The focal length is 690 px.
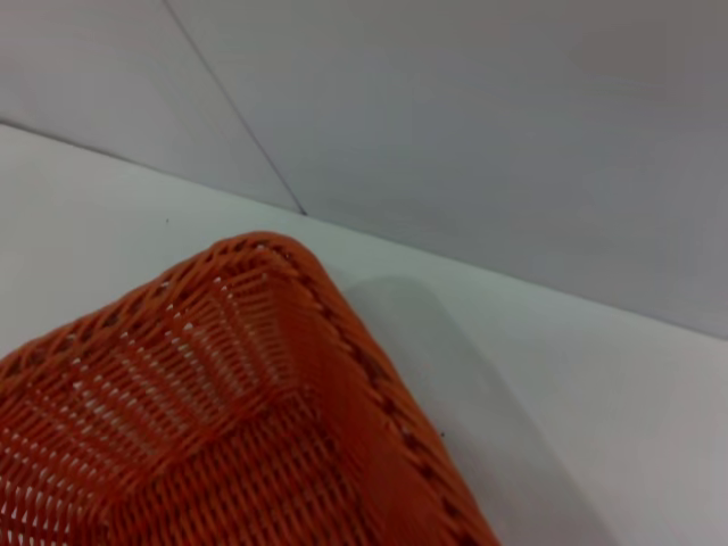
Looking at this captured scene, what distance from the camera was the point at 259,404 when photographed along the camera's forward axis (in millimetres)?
361

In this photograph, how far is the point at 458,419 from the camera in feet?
1.089

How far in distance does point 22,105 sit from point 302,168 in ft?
0.907

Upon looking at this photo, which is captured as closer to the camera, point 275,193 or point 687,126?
point 687,126

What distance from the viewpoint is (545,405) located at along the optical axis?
324mm

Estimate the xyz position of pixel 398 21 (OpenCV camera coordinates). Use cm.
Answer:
(0.9, -8.7, 23.7)

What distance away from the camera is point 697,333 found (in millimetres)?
322

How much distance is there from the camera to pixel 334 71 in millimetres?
280

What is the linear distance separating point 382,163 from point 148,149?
218 mm

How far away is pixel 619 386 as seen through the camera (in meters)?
0.319

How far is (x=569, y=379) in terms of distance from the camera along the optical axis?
327 millimetres

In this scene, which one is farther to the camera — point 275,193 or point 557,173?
point 275,193

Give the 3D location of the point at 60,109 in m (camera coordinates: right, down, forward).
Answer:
(-0.219, -0.116, 0.489)

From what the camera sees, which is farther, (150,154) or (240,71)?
(150,154)

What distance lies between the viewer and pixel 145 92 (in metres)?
0.393

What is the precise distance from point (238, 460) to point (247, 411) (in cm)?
2.5

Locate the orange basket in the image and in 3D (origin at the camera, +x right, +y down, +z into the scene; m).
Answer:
[229,422], at (-0.074, 0.077, 0.359)

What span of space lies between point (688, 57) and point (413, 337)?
0.205 m

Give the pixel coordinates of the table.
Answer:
(535, 354)
